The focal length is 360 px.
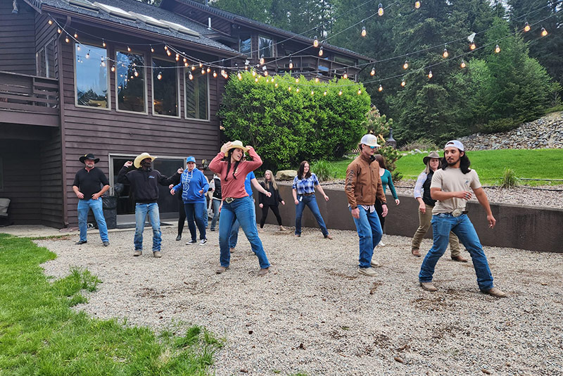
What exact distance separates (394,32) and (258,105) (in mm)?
23966

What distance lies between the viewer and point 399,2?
3170cm

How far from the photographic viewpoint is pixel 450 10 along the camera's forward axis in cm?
2892

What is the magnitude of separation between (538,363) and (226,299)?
2871 millimetres

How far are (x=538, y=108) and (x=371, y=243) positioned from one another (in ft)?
73.2

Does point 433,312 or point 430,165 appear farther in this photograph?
point 430,165

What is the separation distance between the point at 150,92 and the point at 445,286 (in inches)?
436

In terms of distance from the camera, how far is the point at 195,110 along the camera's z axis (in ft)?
43.5

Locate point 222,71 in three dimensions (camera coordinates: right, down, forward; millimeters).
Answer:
(-2131, -4223, 12875)

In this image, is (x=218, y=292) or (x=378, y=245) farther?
(x=378, y=245)

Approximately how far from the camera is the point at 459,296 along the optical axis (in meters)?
3.97

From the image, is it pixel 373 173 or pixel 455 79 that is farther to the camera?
pixel 455 79

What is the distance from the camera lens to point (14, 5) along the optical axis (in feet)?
37.5

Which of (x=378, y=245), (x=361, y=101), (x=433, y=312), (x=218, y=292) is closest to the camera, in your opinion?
(x=433, y=312)

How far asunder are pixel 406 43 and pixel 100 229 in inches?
1144

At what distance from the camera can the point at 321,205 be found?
397 inches

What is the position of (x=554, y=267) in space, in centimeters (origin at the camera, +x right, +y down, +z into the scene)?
(406, 118, 529)

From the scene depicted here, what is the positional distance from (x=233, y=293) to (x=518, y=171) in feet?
32.2

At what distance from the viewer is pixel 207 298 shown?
4.09 meters

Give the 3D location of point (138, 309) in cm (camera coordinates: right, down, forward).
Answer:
(-152, 128, 376)

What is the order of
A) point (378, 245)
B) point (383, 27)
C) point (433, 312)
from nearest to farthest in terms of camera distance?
point (433, 312) → point (378, 245) → point (383, 27)

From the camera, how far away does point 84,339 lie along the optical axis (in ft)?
9.52

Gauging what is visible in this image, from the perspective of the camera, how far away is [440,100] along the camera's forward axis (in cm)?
2466
